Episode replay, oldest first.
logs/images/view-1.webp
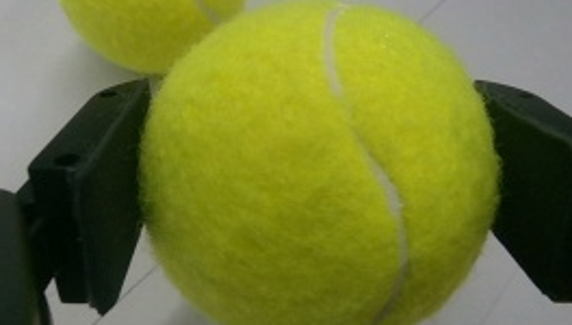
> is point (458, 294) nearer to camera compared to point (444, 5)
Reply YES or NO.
YES.
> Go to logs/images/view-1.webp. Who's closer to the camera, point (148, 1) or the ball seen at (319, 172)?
The ball seen at (319, 172).
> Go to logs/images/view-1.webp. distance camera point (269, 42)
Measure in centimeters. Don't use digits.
Eight centimetres.
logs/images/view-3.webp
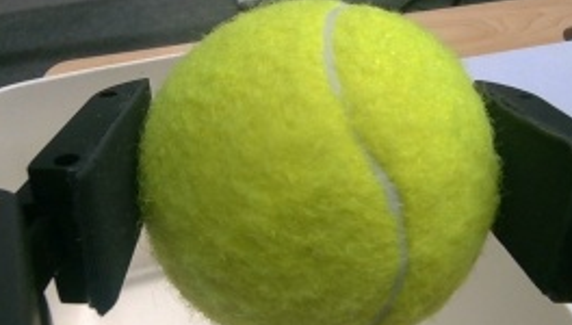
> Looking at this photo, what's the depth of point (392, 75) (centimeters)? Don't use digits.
Eight centimetres.
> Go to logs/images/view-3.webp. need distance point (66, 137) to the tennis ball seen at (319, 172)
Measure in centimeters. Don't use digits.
Five centimetres.
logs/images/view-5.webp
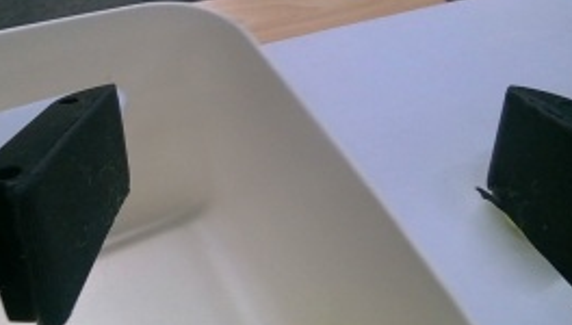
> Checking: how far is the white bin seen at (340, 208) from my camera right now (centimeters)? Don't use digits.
Seventeen centimetres.
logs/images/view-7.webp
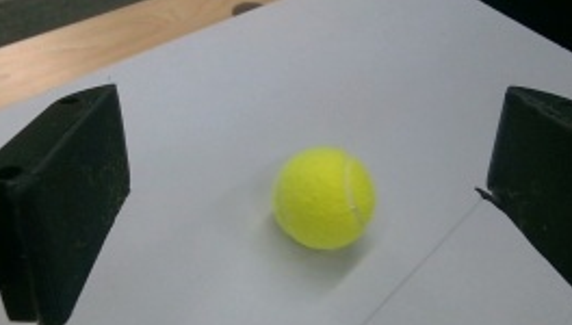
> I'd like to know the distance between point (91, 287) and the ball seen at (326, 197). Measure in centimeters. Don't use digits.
Fifteen centimetres.
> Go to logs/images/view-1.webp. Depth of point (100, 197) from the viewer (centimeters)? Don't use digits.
Eight centimetres.
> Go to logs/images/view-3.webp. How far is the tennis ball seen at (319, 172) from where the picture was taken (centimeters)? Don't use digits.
Seven centimetres.
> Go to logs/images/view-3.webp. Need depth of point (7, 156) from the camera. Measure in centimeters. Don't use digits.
Nineteen centimetres.
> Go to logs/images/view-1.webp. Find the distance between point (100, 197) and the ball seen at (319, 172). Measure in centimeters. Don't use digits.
Four centimetres.
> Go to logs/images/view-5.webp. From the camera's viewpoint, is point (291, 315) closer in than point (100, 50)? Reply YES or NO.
NO.
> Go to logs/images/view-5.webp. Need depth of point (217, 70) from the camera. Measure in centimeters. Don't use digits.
Twenty-one centimetres.
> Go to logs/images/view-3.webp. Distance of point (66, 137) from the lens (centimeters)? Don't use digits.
Eight centimetres.
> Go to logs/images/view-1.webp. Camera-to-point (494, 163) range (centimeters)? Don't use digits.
Nine centimetres.
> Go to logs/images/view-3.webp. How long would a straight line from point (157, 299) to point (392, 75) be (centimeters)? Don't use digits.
Twenty-four centimetres.
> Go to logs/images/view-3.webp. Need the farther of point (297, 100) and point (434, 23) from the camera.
Point (434, 23).
